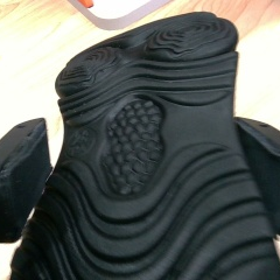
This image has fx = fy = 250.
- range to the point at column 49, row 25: 23.5 centimetres
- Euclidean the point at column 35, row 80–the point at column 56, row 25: 6.9 centimetres
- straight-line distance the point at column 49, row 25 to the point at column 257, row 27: 18.4 centimetres
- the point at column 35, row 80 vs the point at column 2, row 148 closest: the point at column 2, row 148
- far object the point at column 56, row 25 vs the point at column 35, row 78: the point at column 56, row 25
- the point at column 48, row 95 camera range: 19.4 centimetres
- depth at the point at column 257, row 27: 21.3 centimetres
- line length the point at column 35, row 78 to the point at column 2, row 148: 14.4 centimetres
